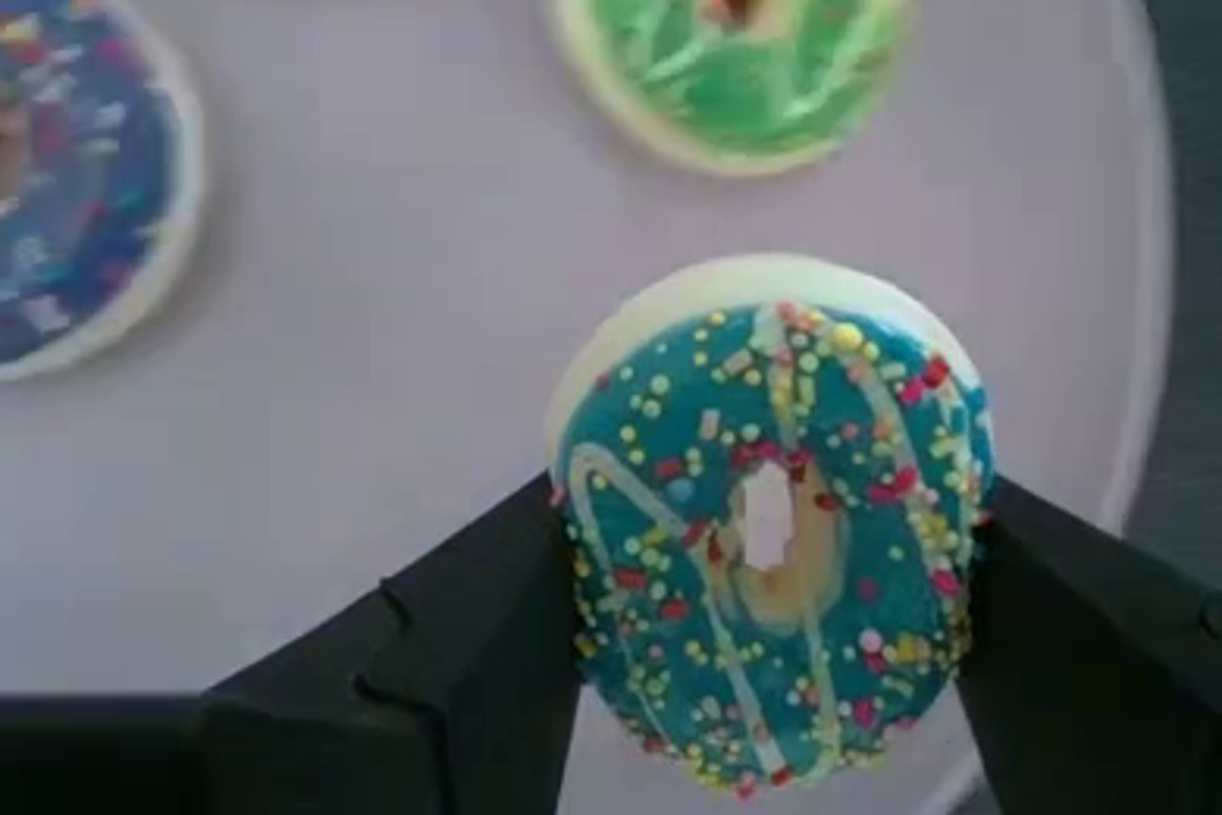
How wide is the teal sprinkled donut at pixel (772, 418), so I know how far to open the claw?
About 36 millimetres.
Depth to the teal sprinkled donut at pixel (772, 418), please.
About 88 millimetres.
